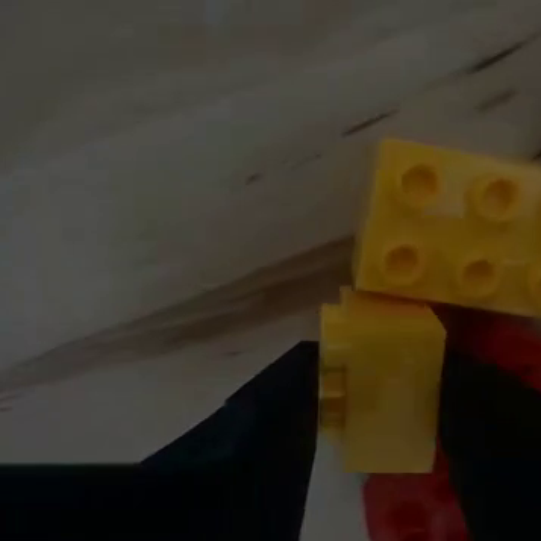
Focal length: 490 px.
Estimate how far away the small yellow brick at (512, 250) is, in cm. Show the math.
Physical size ≈ 3.0 cm
Edges: (502, 310), (528, 166)
Size in pixels = sqrt((528 - 502)^2 + (310 - 166)^2) = 146 px
Depth = focal length * physical size / size in pixels = 490 * 3.0 / 146 = 10.1 cm
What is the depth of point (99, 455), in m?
0.14
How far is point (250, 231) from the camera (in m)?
0.12
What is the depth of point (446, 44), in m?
0.11
